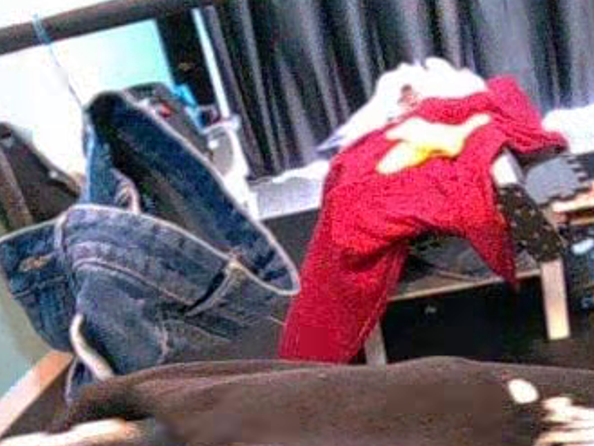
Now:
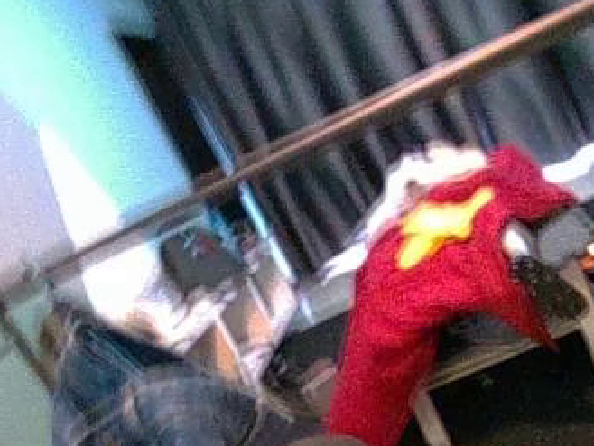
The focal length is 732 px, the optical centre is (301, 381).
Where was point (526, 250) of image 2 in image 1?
[514, 179]
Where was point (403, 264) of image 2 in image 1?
[383, 168]
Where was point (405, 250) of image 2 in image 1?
[387, 154]
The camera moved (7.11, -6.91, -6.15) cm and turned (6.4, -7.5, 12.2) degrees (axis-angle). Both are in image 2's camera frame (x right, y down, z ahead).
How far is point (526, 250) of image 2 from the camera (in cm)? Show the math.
In image 1: (514, 179)
Lens distortion: small
Without the rotation = (514, 179) rotated by (-6.4, 7.5, -12.2) degrees = (574, 207)
Parallax in x = 574 - 526 = 48 px
Pixels from centre = 574 - 301 = 273 px
Depth = (focal length * move right - pixels from centre * move ahead) / parallax = (732 * 7.11 - 273 * (-6.15)) / 48 = (5204.52 - (-1678.95)) / 48 = 6883.47 / 48 = 143.4 cm
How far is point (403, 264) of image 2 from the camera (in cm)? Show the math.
In image 1: (383, 168)
Lens distortion: small
Without the rotation = (383, 168) rotated by (-6.4, 7.5, -12.2) degrees = (439, 228)
Parallax in x = 439 - 403 = 36 px
Pixels from centre = 439 - 301 = 138 px
Depth = (focal length * move right - pixels from centre * move ahead) / parallax = (732 * 7.11 - 138 * (-6.15)) / 36 = (5204.52 - (-848.7)) / 36 = 6053.22 / 36 = 168.1 cm
